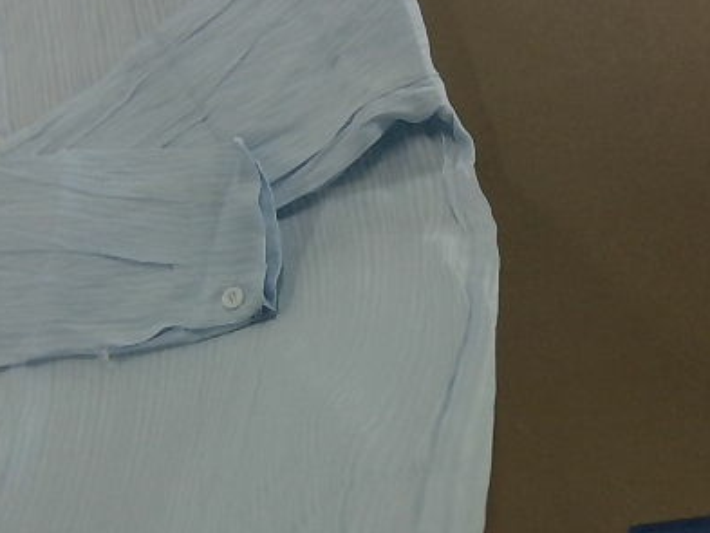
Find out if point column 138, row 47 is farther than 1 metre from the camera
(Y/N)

N

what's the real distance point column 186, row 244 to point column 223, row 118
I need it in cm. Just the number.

7.8

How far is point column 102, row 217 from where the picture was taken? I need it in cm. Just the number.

49.6

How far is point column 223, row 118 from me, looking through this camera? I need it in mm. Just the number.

494

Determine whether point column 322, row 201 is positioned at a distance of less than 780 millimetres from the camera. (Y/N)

Y

